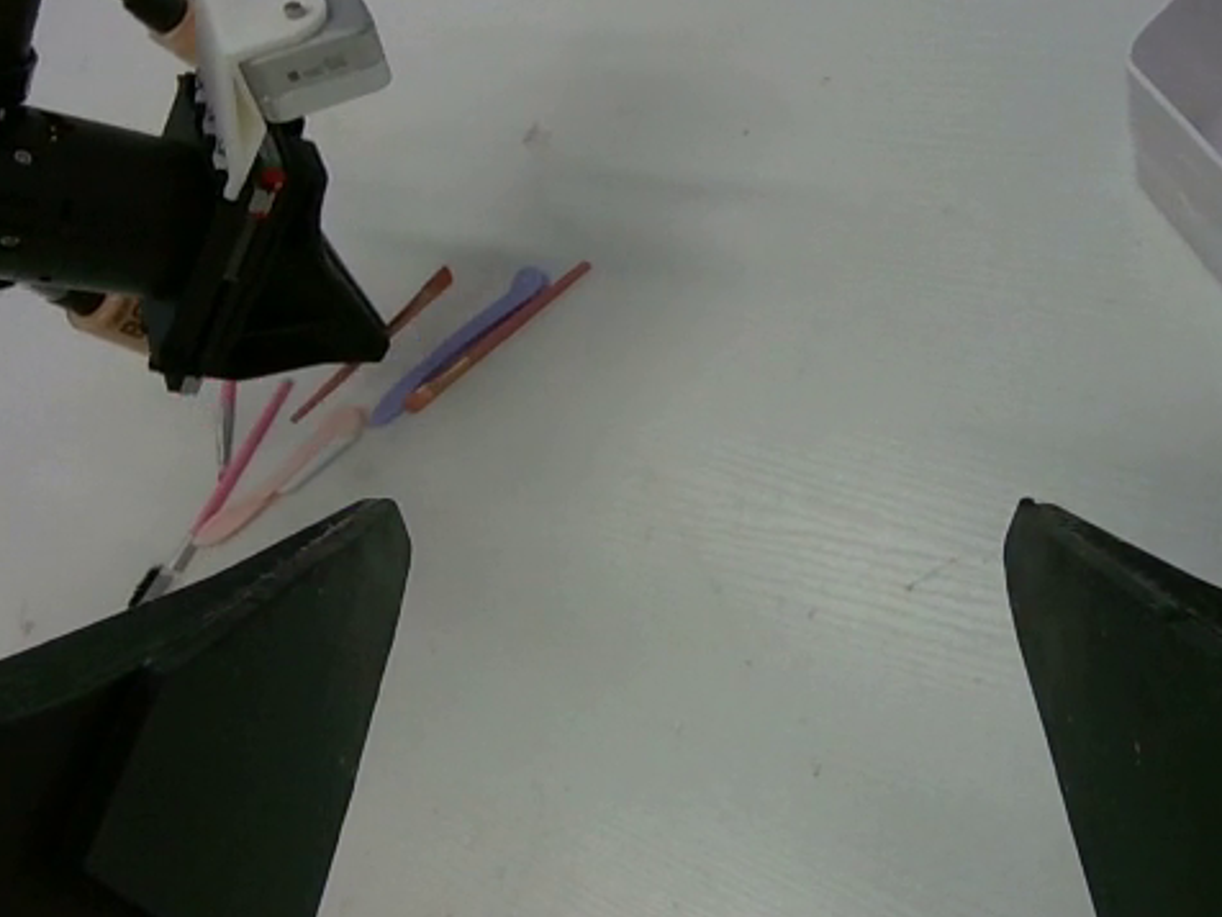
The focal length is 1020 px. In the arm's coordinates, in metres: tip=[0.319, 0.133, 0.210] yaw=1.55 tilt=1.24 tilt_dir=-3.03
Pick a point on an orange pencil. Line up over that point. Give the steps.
Orange pencil: pixel (530, 312)
Where the gripper would land: (949, 653)
Offset right in the picture ≈ -0.167 m
Offset up in the picture ≈ 0.152 m
Picture right, in the arm's axes = (cos(yaw), sin(yaw)) = (cos(1.55), sin(1.55)) = (0.021, 1.000)
Picture up, in the arm's axes = (-sin(yaw), cos(yaw)) = (-1.000, 0.021)
Move = offset right × picture right + offset up × picture up = -0.167 × (0.021, 1.000) + 0.152 × (-1.000, 0.021) = (-0.156, -0.164) m
New position = tip + move = (0.319, 0.133) + (-0.156, -0.164) = (0.163, -0.031) m
Length of the move = √((-0.156)² + (-0.164)²) = 0.226 m
Lined up before the move (within 0.02 m)? 0.226 ≥ 0.02, so no
